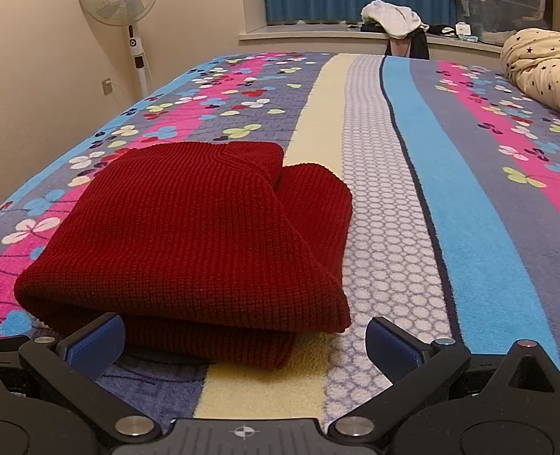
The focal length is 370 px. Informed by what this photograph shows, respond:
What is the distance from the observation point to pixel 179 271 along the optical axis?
243 millimetres

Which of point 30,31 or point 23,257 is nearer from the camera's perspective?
point 23,257

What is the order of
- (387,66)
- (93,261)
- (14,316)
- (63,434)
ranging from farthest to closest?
1. (387,66)
2. (14,316)
3. (93,261)
4. (63,434)

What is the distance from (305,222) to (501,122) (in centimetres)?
69.4

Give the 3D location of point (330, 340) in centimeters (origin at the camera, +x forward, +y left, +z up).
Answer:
(27.5, -4.0, -8.5)

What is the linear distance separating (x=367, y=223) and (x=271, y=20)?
8.095 ft

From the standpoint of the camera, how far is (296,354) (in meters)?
0.266

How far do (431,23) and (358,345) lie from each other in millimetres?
2578

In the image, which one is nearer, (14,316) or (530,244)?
(14,316)

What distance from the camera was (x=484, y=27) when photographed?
1.695 metres

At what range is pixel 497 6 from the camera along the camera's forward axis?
1.570m

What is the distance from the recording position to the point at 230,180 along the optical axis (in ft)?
1.006

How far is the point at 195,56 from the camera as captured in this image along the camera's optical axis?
6.463 ft

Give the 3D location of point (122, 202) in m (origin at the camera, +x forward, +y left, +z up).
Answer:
(0.299, 0.133, 0.022)

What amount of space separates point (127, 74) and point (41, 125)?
740 mm

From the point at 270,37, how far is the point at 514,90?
135.7 centimetres

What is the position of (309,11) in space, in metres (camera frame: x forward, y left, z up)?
(2.300, -0.233, 1.498)

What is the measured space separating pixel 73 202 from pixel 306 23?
239.0 centimetres

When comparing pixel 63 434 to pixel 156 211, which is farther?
pixel 156 211

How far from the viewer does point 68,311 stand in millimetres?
256

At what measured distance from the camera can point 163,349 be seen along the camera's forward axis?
10.27 inches

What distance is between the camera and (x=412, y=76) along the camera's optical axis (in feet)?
3.589

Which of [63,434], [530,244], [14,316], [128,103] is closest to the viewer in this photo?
[63,434]
